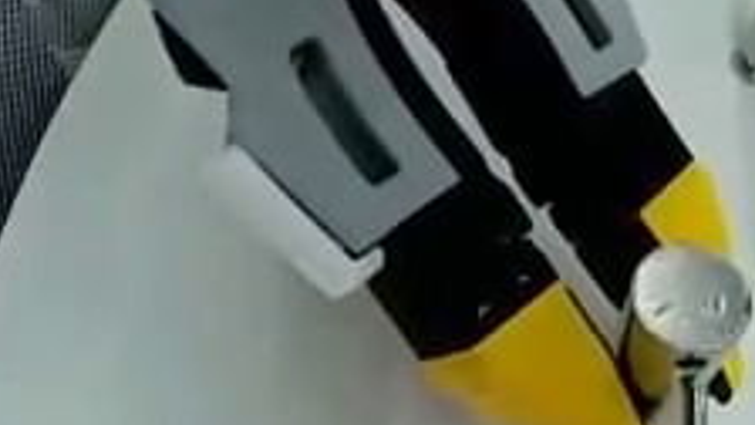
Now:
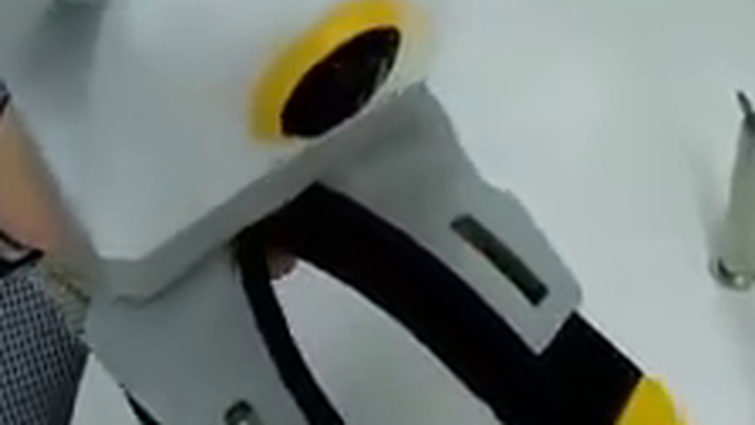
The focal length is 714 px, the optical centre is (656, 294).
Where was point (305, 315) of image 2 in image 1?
hidden
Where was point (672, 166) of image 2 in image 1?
out of view
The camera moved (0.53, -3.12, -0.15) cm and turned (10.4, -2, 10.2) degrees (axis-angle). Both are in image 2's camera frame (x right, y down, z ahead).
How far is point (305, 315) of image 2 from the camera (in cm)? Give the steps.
In image 1: hidden, so can't triangulate
Depth by eye ~ 22.1 cm
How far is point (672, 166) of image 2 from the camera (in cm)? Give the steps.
In image 1: out of view, so can't triangulate
Depth by eye ~ 28.0 cm
